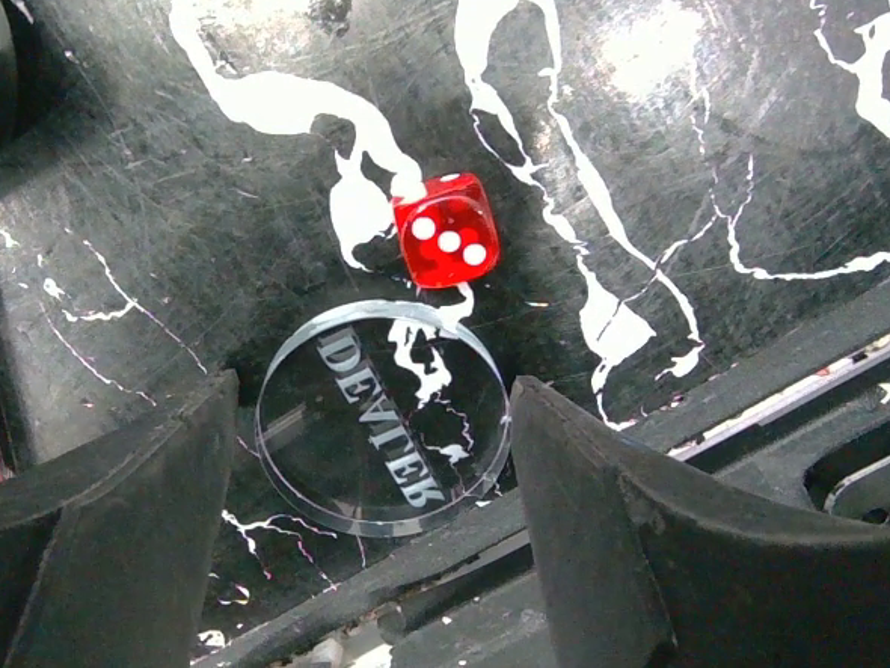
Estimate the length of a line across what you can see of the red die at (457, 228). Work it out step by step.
True size ≈ 1.8 cm
Endpoints: (400, 245), (493, 218)
Apparent size = √((493 - 400)² + (245 - 218)²) = 97 px
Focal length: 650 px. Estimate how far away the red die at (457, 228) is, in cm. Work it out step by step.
Depth = focal length × true size / apparent size = 650 × 1.8 / 97 = 12.1 cm
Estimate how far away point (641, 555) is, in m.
0.075
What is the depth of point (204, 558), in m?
0.124
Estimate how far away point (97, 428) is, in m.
0.154
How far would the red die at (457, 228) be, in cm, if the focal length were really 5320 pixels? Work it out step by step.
Depth = focal length × true size / apparent size = 5320 × 1.8 / 97 = 98.7 cm
